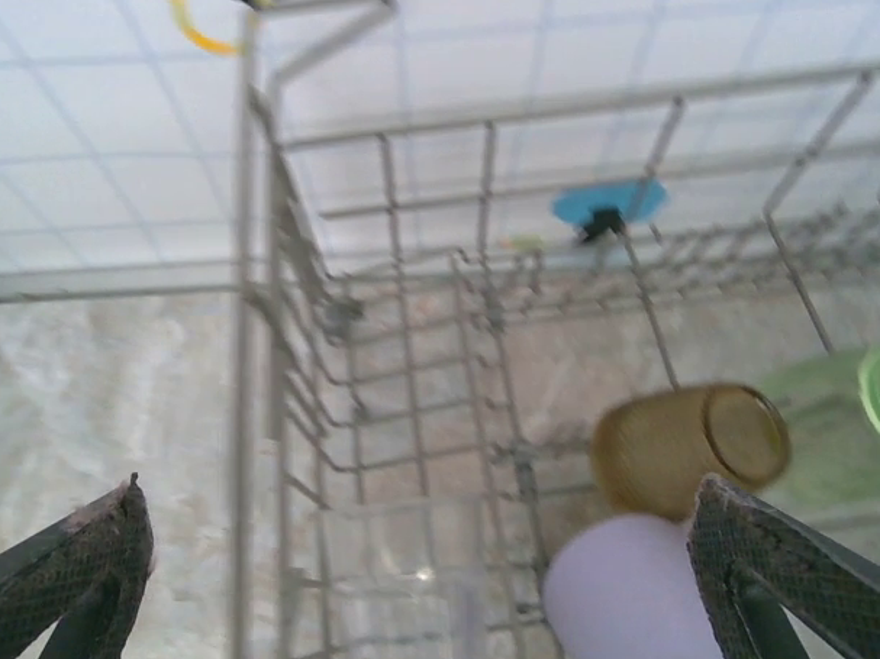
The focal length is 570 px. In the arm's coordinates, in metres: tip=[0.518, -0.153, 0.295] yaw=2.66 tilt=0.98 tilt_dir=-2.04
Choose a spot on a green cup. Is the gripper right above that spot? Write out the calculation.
Green cup: pixel (822, 416)
Where the gripper would land: (434, 594)
Gap right in the picture: about 0.195 m
Gap up in the picture: about 0.073 m
Picture right, in the arm's axes = (cos(yaw), sin(yaw)) = (cos(2.66), sin(2.66)) = (-0.886, 0.463)
Picture up, in the arm's axes = (-sin(yaw), cos(yaw)) = (-0.463, -0.886)
Move = gap right * picture right + gap up * picture up = 0.195 * (-0.886, 0.463) + 0.073 * (-0.463, -0.886) = (-0.207, 0.026) m
Goal = tip + move = (0.518, -0.153) + (-0.207, 0.026) = (0.311, -0.127) m
Length of the move = sqrt((-0.207)^2 + 0.026^2) = 0.209 m
Lined up (within 0.02 m)? 0.209 >= 0.02, so no
